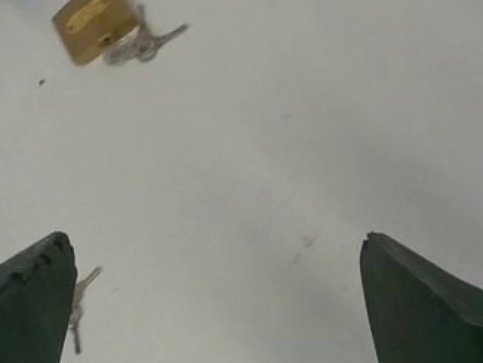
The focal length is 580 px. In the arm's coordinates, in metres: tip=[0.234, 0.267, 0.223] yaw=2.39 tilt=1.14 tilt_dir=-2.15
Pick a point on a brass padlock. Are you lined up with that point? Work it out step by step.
Brass padlock: at (98, 18)
Spot straight below the gripper: (343, 283)
Gap right in the picture ≈ -0.166 m
Gap up in the picture ≈ 0.191 m
Picture right, in the arm's axes = (cos(yaw), sin(yaw)) = (cos(2.39), sin(2.39)) = (-0.731, 0.683)
Picture up, in the arm's axes = (-sin(yaw), cos(yaw)) = (-0.683, -0.731)
Move = gap right × picture right + gap up × picture up = -0.166 × (-0.731, 0.683) + 0.191 × (-0.683, -0.731) = (-0.009, -0.253) m
Target = tip + move = (0.234, 0.267) + (-0.009, -0.253) = (0.225, 0.014) m
Distance to move = √((-0.009)² + (-0.253)²) = 0.253 m
Lined up (within 0.02 m)? 0.253 ≥ 0.02, so no
